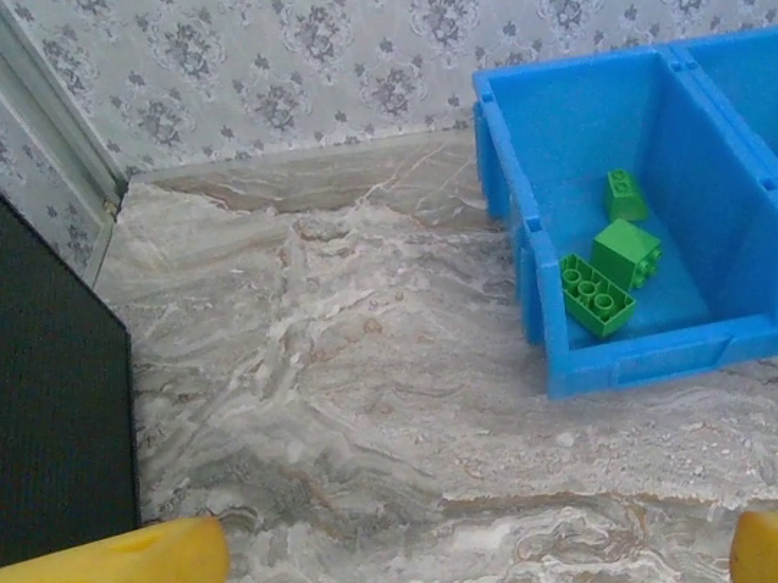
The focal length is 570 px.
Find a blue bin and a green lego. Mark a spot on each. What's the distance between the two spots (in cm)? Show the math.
Blue bin: at (709, 118), depth ≈ 37.3 cm
Green lego: at (597, 304), depth ≈ 39.0 cm
Offset across the image ≈ 14.2 cm
Depth offset = 39.0 - 37.3 = 1.7 cm
Straight-line distance = √(offset across the image² + depth offset²) = √(14.2² + 1.7²) = 14.3 cm
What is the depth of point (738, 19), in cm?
54.7
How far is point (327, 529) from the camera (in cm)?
34.1
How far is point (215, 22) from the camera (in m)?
0.487
